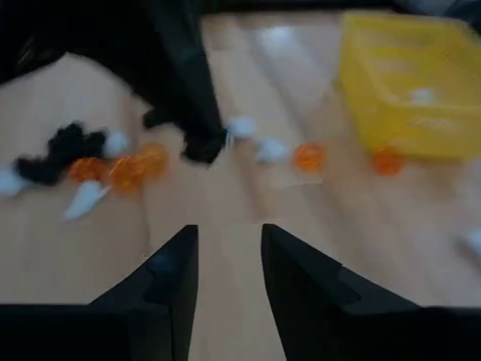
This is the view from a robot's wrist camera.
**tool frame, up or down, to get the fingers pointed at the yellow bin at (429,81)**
Go up.

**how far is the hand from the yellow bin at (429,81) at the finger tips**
Around 0.339 m, I'd say.

